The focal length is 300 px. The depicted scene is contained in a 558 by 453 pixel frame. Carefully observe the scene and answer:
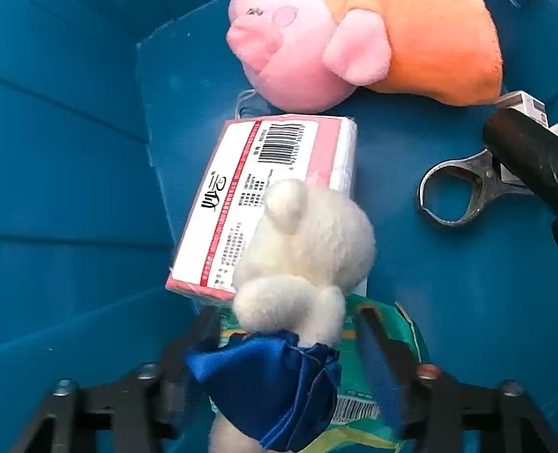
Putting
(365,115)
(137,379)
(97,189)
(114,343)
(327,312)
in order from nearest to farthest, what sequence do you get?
(137,379), (327,312), (114,343), (97,189), (365,115)

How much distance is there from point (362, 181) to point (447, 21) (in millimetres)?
128

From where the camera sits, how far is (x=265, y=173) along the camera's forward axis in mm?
164

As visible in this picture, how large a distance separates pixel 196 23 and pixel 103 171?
186 millimetres

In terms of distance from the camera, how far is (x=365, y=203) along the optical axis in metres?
0.21

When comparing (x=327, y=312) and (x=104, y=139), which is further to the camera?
(x=104, y=139)

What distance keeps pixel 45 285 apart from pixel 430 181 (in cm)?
25.4

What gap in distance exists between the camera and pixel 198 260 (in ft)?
0.51

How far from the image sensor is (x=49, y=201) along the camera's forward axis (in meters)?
0.14

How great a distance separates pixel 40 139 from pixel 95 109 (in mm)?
65

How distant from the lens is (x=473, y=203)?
0.18 m

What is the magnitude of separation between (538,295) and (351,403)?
0.18m

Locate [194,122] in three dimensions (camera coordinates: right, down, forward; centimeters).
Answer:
(-7.4, -9.1, 24.6)

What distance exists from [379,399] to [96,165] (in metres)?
0.22

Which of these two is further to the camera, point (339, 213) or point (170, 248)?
point (170, 248)

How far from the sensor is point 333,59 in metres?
0.15

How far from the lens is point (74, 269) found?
0.15 meters

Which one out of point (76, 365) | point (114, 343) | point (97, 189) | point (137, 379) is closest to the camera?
point (137, 379)

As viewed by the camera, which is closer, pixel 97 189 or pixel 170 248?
pixel 97 189

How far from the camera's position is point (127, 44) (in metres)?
0.25

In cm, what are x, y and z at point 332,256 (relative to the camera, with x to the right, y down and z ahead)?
(1.8, 1.0, 9.9)

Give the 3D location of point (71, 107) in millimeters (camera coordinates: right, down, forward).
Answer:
(-150, -87, 169)

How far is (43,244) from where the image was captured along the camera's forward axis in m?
0.13
